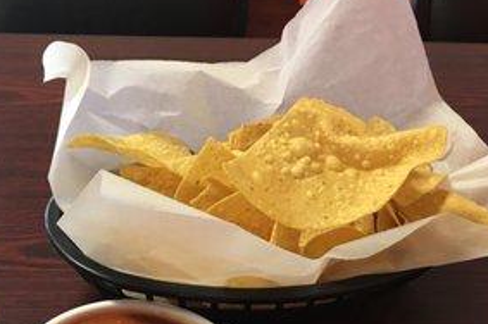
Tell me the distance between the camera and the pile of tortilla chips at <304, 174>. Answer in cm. 65.7
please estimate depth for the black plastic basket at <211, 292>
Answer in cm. 63.8
